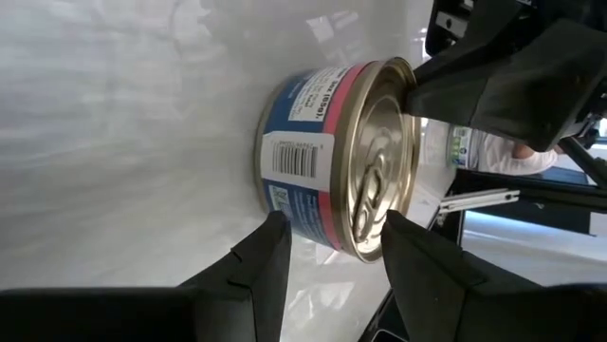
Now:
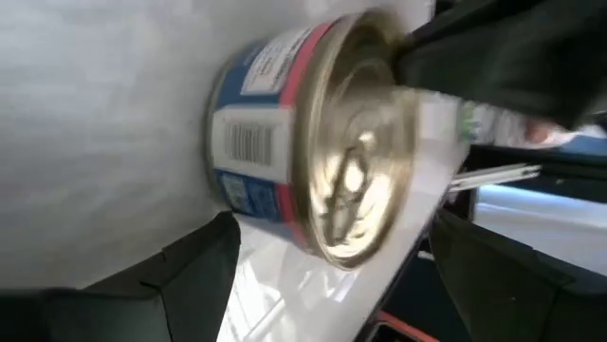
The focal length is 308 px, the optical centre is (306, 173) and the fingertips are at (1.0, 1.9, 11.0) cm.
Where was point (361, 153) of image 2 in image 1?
[377, 169]
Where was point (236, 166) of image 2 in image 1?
[283, 178]
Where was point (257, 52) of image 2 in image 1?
[300, 87]
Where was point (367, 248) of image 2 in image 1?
[379, 247]
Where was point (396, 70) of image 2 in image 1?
[404, 104]
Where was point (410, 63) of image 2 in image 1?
[414, 98]
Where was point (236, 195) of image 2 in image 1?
[280, 201]
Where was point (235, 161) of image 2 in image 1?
[282, 175]
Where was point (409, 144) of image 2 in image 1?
[412, 164]
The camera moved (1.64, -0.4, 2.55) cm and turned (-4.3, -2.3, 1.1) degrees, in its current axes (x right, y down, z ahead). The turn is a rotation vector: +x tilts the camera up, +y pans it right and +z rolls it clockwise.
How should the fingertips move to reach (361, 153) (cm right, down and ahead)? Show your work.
Same point in image 1: (377, 169)
Lens distortion: small
Corrected for the turn = (377, 169) rotated by (4.3, 2.3, -1.1) degrees = (390, 144)
Shift in x = 390 - 361 = 29 px
Pixels from centre = 390 - 306 = 84 px
Depth = (focal length × move right - pixels from centre × move ahead) / shift = (308 × 1.64 - 84 × 2.55) / 29 = (505.12 - 214.2) / 29 = 290.92 / 29 = 10.0 cm
Right of the camera = (x - centre x) × depth / focal length = (361 - 306) × 10.0 / 308 = 1.8 cm
Down from the camera = (y - centre y) × depth / focal length = (153 - 173) × 10.0 / 308 = -0.6 cm
From the fingertips = (right, down, depth) - fingertips = (1.8, -0.6, 10.0) - (1.0, 1.9, 11.0) = (0.8, -2.5, -1.0) cm
Would closing now pinch that exact spot? no
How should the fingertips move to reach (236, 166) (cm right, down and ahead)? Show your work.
Same point in image 1: (283, 178)
Lens distortion: small
Corrected for the turn = (283, 178) rotated by (4.3, 2.3, -1.1) degrees = (295, 155)
Shift in x = 295 - 236 = 59 px
Pixels from centre = 295 - 306 = -11 px
Depth = (focal length × move right - pixels from centre × move ahead) / shift = (308 × 1.64 - (-11) × 2.55) / 59 = (505.12 - (-28.05)) / 59 = 533.17 / 59 = 9.0 cm
Right of the camera = (x - centre x) × depth / focal length = (236 - 306) × 9.0 / 308 = -2.0 cm
Down from the camera = (y - centre y) × depth / focal length = (166 - 173) × 9.0 / 308 = -0.2 cm
From the fingertips = (right, down, depth) - fingertips = (-2.0, -0.2, 9.0) - (1.0, 1.9, 11.0) = (-3.0, -2.1, -2.0) cm
Would closing now pinch that exact spot? no
